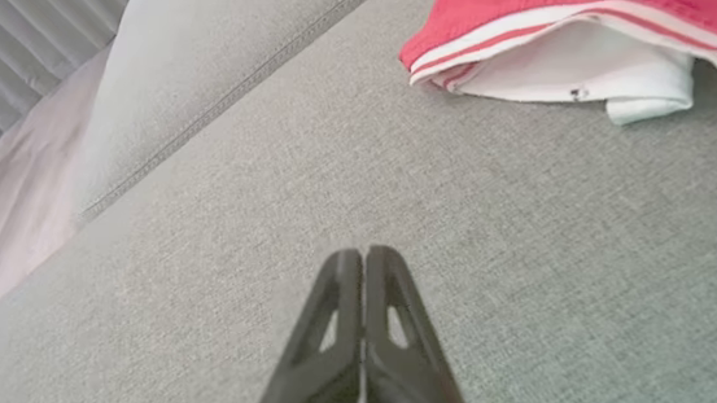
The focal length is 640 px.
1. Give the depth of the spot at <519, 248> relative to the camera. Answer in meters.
0.193
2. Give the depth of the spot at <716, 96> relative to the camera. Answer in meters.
0.190
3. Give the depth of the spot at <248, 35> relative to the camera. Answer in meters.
0.630
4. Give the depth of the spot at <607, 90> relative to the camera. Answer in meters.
0.205
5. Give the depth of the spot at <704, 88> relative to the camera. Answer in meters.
0.194
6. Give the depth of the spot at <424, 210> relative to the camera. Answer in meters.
0.227
